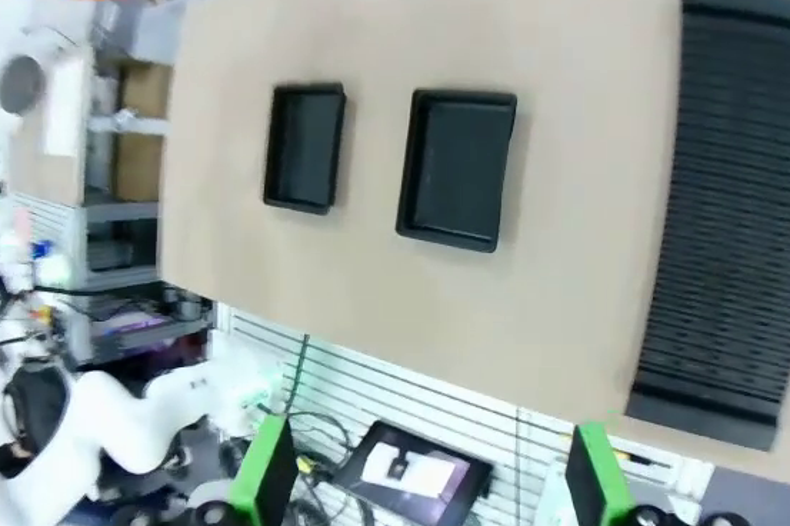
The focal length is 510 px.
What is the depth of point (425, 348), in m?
0.696
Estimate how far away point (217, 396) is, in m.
0.970
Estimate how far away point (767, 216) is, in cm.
44.2
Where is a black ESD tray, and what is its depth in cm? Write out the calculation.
Position in the image: (460, 132)
Endpoints: (446, 244), (465, 92)
Apparent size = sqrt((465 - 446)^2 + (244 - 92)^2) = 153 px
True size: about 18.9 cm
Distance = focal length * true size / apparent size = 510 * 18.9 / 153 = 63.0 cm
